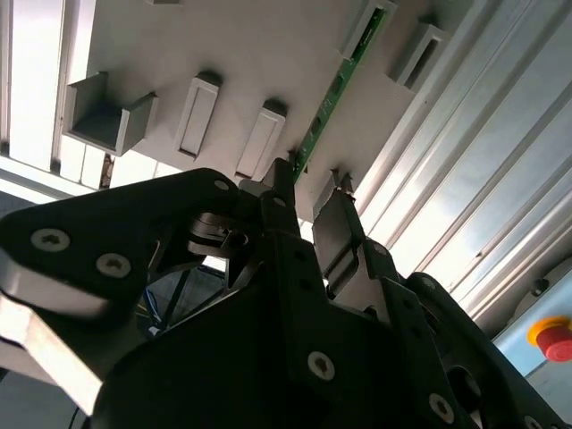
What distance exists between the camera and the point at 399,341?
8.0cm

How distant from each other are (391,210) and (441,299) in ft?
0.590

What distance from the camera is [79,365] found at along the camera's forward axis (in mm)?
62

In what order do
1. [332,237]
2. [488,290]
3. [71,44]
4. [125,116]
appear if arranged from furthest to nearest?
1. [488,290]
2. [71,44]
3. [125,116]
4. [332,237]

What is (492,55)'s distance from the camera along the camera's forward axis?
0.225 m

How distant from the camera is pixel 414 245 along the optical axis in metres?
0.306

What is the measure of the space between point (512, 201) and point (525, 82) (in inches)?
3.66

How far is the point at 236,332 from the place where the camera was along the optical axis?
0.072 m

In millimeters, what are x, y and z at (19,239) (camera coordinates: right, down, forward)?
(-49, 5, 65)

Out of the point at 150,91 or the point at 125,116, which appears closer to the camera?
the point at 125,116

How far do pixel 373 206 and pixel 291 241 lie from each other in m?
0.205

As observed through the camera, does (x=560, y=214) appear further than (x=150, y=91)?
Yes

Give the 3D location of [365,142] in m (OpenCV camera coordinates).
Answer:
(0.058, -0.049, 0.253)

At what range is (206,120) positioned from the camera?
241mm

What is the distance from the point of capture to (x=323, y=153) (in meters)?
0.257

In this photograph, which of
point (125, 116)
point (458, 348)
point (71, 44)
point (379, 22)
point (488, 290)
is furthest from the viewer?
point (488, 290)

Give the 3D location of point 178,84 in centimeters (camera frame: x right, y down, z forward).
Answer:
(-7.2, -8.6, 23.7)

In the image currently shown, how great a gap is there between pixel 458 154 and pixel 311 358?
241 millimetres

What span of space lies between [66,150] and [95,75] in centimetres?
8.1

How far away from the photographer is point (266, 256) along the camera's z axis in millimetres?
95

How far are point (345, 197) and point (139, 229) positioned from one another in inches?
3.65

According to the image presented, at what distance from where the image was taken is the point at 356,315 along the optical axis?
0.089m

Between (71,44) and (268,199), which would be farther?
(71,44)
